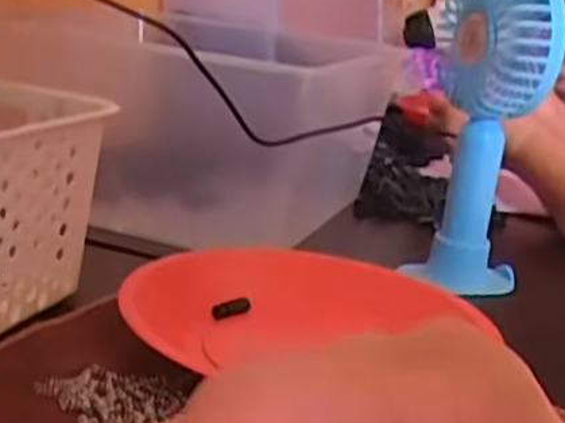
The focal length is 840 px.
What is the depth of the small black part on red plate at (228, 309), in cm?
48.9
